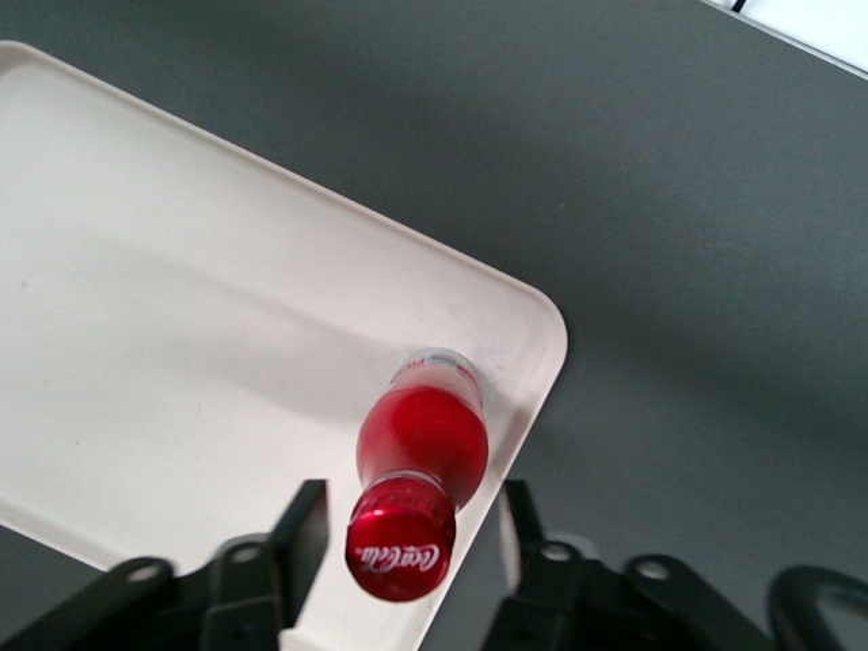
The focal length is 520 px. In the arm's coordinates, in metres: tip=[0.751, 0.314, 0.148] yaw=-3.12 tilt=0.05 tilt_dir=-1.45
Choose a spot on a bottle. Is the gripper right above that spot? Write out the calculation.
Bottle: at (423, 440)
Spot straight below the gripper: (407, 505)
Error right in the image ~ 0.004 m
Error up in the image ~ 0.013 m
Image right, in the arm's axes = (cos(yaw), sin(yaw)) = (cos(-3.12), sin(-3.12)) = (-1.000, -0.022)
Image up, in the arm's axes = (-sin(yaw), cos(yaw)) = (0.022, -1.000)
Move = error right * image right + error up * image up = 0.004 * (-1.000, -0.022) + 0.013 * (0.022, -1.000) = (-0.004, -0.013) m
Goal = tip + move = (0.751, 0.314) + (-0.004, -0.013) = (0.747, 0.301) m
Length of the move = sqrt((-0.004)**2 + (-0.013)**2) = 0.014 m
Lined up (within 0.02 m)? 0.014 < 0.02, so yes
